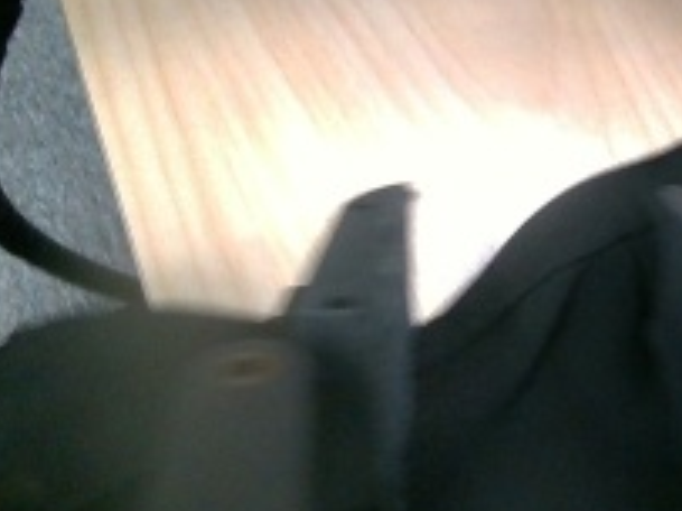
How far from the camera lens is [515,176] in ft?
0.37

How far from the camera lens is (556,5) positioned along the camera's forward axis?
0.431 ft

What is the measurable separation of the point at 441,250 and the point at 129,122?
66 millimetres

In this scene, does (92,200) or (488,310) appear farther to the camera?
(92,200)

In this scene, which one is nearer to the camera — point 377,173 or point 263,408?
point 263,408

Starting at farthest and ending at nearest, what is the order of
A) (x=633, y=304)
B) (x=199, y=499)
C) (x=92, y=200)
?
(x=92, y=200)
(x=633, y=304)
(x=199, y=499)

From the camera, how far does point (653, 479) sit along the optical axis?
84 mm

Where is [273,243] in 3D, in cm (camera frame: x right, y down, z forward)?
(-1.0, -0.2, 12.4)

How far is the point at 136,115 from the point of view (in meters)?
0.14

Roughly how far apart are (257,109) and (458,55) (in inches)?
1.48

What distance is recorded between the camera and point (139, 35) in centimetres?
14.3

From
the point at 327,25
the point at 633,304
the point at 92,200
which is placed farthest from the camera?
the point at 92,200

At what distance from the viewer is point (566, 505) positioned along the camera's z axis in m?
0.09

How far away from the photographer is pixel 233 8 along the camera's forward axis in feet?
0.47

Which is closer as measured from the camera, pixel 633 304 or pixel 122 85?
pixel 633 304

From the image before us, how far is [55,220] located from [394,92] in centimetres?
85.0

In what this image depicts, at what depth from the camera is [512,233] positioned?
100 mm

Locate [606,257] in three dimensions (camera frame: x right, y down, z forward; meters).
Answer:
(0.036, 0.000, 0.095)

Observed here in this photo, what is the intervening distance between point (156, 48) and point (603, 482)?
0.354ft

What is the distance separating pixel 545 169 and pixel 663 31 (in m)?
0.04

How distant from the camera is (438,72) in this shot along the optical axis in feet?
0.43

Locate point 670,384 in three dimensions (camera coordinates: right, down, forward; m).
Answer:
(0.041, 0.016, 0.087)

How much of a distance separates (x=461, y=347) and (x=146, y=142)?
71 millimetres
